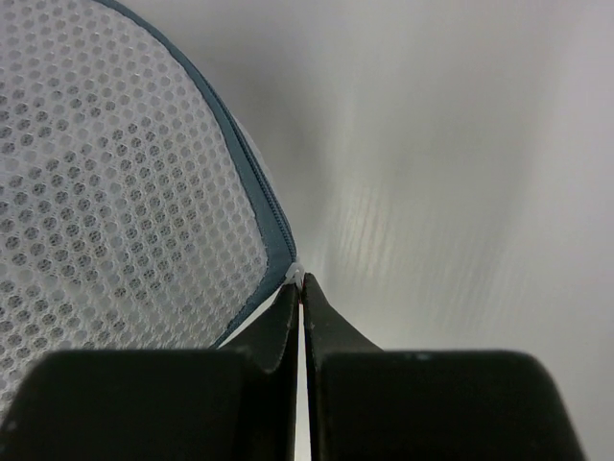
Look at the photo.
Prompt: From the camera's point of view, is point <385, 338> more than 9.7 cm away? Answer in JSON.
Response: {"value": true}

Prompt: From the camera's point of view, is point <32, 210> more than 20 cm away? Answer in JSON.
Response: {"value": false}

Prompt: From the camera's point of view, is point <578, 317> more than 9 cm away? Answer in JSON.
Response: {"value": true}

Prompt: From the camera's point of view, is point <343, 304> more than 9 cm away? Answer in JSON.
Response: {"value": true}

Prompt: From the camera's point of view, is point <134, 53> more than 5 cm away? Answer in JSON.
Response: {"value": true}

Prompt: From the camera's point of view, is point <195, 388> more than 2 cm away? Answer in JSON.
Response: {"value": true}

Prompt: From this vantage point, how far off is point <82, 261> in centimetres? Answer in JSON.
Response: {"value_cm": 10.9}

